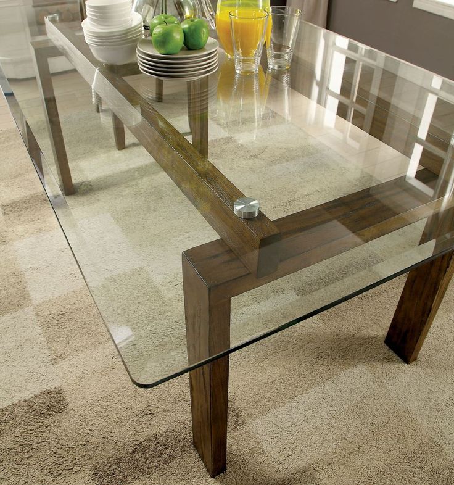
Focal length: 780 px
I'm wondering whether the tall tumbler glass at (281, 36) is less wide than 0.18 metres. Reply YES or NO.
YES
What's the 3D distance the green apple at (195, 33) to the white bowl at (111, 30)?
Looks like 0.25 metres.
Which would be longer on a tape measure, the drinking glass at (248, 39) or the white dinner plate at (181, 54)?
The white dinner plate, I'd say.
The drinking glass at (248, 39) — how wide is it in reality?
Somewhere near 0.08 metres.
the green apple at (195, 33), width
Around 0.08 metres, I'd say.
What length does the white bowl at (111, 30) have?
Probably 0.16 metres.
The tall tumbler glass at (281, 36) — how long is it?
Estimated 0.17 metres.
